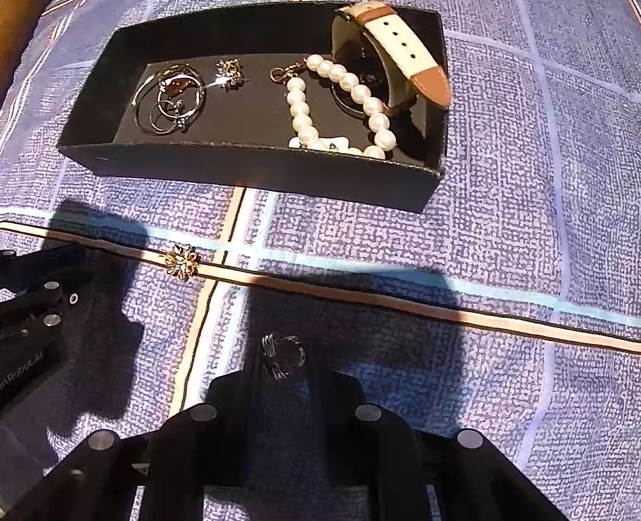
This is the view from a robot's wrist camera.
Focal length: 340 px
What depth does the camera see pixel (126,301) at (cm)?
15.6 cm
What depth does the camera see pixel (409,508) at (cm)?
4.9 cm
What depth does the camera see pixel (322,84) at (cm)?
16.9 cm
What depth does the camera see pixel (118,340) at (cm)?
15.1 cm
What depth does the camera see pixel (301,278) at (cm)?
15.0 cm
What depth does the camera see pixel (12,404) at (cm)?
6.1 cm
